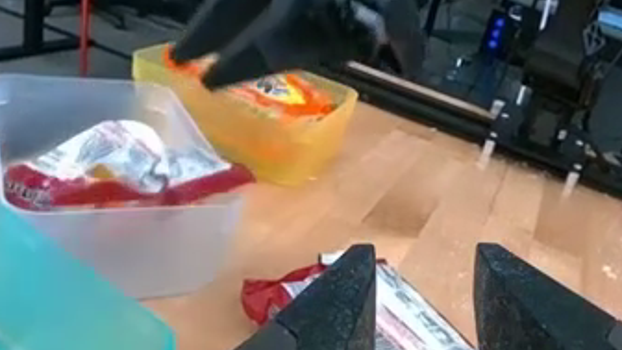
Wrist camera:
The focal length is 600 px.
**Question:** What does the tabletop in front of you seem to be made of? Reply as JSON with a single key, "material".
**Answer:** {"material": "wood"}

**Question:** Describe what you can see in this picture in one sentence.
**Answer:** Dark gripper fingers are above a wooden table where a red and silvery-white packet lies, with another similar packet in a clear bin, an orange packet in a yellow bin, part of a teal object at the left, and dark equipment in the background.

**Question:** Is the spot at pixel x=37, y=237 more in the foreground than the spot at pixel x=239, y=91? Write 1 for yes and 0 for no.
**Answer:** 1

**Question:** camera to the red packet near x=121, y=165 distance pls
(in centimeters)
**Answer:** 35.8 centimetres

